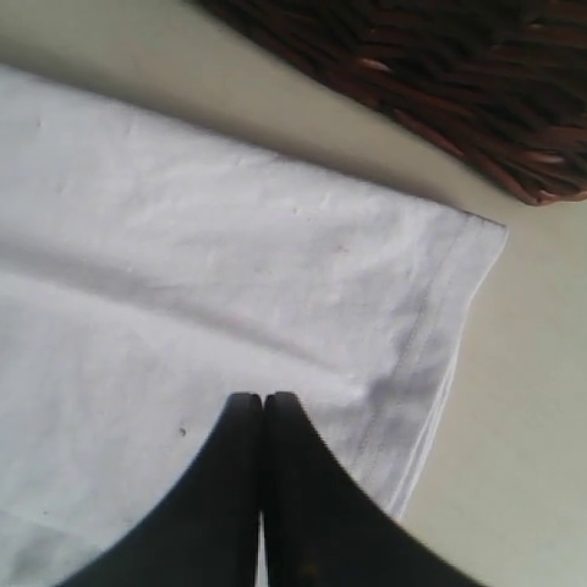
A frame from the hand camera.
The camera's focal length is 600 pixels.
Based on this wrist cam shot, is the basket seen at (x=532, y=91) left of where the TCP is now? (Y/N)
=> N
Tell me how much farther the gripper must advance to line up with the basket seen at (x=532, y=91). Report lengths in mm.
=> 116 mm
